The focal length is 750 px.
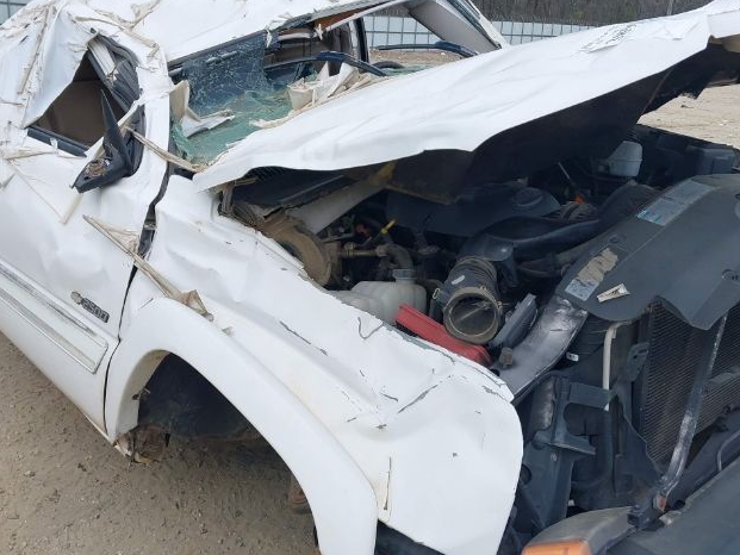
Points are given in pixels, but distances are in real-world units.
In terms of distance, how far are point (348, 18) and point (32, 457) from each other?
2.43 metres

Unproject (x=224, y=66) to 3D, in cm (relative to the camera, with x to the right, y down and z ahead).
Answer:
(-62, -90, 316)

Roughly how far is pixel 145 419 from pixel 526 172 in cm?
153

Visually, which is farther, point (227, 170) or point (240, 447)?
point (240, 447)

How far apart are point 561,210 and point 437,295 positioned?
0.85 m

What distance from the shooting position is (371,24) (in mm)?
4659

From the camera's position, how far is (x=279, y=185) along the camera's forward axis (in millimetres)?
2322

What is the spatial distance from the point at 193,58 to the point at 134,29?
0.35 meters

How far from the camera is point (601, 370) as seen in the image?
6.76 ft

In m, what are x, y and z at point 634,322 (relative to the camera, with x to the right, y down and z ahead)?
(0.76, 0.13, 2.19)

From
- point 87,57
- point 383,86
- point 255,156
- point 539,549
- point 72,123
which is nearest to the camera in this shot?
point 539,549

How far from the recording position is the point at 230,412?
2531 mm

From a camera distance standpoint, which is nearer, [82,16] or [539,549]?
[539,549]

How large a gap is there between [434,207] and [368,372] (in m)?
0.79

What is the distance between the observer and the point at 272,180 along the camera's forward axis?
233 centimetres

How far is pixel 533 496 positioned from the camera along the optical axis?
1.81 m

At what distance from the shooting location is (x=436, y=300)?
7.06 feet

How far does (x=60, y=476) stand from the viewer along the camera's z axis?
3098 millimetres

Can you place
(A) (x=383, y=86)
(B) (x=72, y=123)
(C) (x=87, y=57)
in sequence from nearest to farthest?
(A) (x=383, y=86), (C) (x=87, y=57), (B) (x=72, y=123)

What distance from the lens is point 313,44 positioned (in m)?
3.91

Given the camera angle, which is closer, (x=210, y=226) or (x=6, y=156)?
(x=210, y=226)

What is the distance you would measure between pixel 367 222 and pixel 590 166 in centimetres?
115

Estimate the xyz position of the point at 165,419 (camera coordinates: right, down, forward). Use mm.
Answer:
(-677, 469, 2478)
